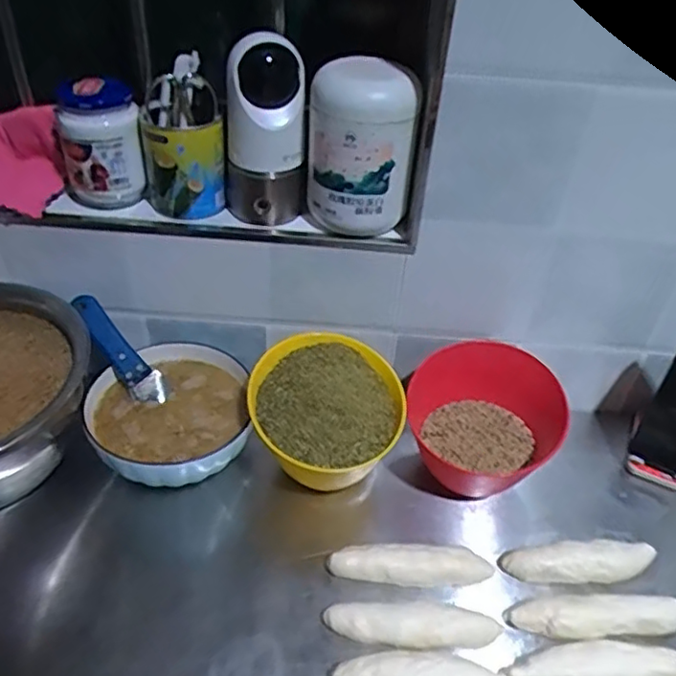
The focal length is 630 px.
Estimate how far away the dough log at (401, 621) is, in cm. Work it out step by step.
Edge pixels: (325, 625), (500, 625)
Actual span ≈ 15.7 cm
Span in the image = 500 - 325 = 175 px
Depth = focal length * actual span / span in the image = 630 * 15.7 / 175 = 56.5 cm
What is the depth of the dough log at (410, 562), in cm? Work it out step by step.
Edge pixels: (326, 561), (494, 570)
Actual span ≈ 16.3 cm
Span in the image = sqrt((494 - 326)^2 + (570 - 561)^2) = 168 px
Depth = focal length * actual span / span in the image = 630 * 16.3 / 168 = 61.1 cm
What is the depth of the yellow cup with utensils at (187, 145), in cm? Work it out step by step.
Edge pixels: (179, 53), (199, 219)
Actual span ≈ 17.4 cm
Span in the image = sqrt((199 - 179)^2 + (219 - 53)^2) = 167 px
Depth = focal length * actual span / span in the image = 630 * 17.4 / 167 = 65.6 cm
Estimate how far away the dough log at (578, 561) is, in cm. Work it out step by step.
Edge pixels: (499, 562), (655, 557)
Actual span ≈ 15.3 cm
Span in the image = sqrt((655 - 499)^2 + (562 - 557)^2) = 156 px
Depth = focal length * actual span / span in the image = 630 * 15.3 / 156 = 61.8 cm
